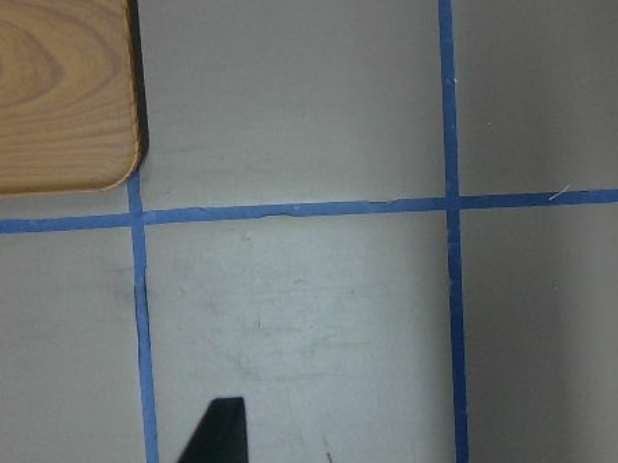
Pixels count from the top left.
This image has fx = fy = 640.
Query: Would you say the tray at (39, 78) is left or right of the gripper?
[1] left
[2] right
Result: 1
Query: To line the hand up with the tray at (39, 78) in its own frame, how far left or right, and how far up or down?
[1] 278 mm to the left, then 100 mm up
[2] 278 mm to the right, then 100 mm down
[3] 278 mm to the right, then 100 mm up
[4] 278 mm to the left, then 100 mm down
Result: 1
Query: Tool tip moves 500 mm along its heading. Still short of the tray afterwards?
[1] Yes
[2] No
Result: 2
